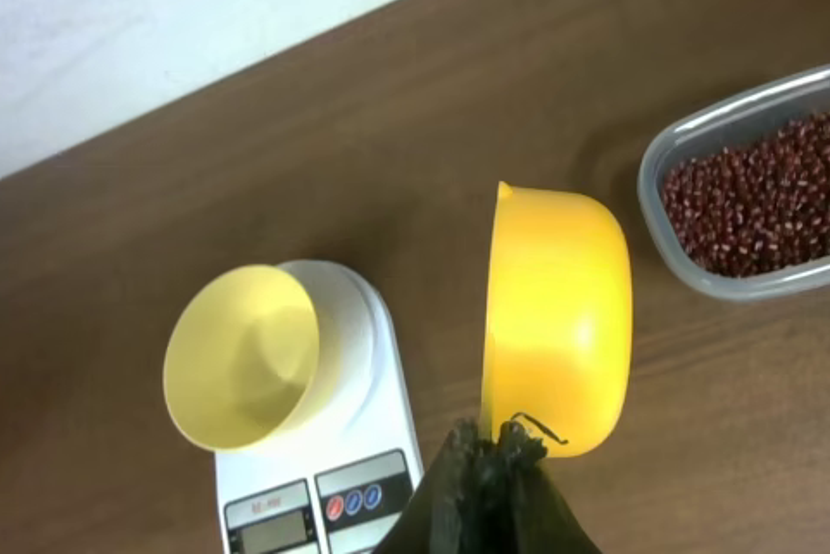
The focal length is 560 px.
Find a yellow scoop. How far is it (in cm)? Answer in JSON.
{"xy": [244, 344], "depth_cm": 40.9}
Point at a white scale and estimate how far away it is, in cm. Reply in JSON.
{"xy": [316, 491], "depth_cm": 37.8}
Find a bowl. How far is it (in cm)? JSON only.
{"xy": [734, 123], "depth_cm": 34.7}
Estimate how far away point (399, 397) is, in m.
0.38
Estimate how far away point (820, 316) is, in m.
0.35
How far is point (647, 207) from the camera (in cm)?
33.1
